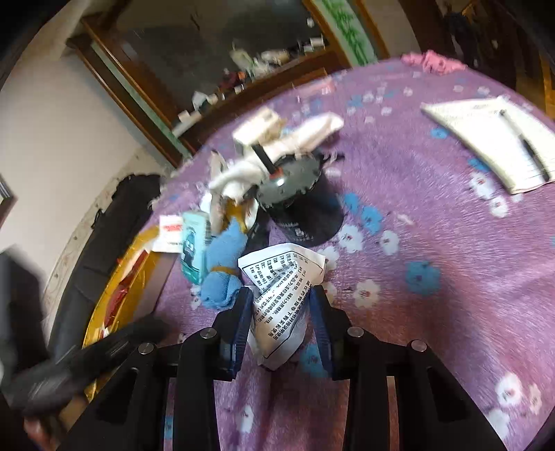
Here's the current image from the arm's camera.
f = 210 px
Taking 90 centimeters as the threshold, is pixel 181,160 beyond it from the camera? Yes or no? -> Yes.
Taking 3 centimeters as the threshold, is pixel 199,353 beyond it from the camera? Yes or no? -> Yes.
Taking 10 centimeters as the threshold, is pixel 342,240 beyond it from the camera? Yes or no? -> Yes.
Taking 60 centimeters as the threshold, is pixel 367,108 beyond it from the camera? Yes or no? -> No.
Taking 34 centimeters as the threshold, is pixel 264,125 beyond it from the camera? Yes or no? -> No.
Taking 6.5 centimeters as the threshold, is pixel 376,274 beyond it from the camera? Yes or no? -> Yes.
